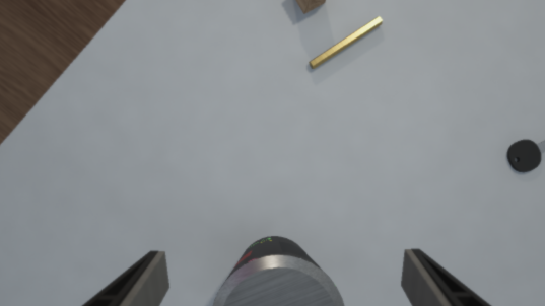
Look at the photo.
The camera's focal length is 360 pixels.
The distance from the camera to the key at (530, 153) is 28 cm.
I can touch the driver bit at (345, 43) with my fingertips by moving 5 cm right, 8 cm up and 19 cm forward.
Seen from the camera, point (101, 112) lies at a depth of 27 cm.
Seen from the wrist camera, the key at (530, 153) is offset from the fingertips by 19 cm right.
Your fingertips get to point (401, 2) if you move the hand 9 cm right, 12 cm up and 21 cm forward.
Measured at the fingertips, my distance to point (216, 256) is 16 cm.
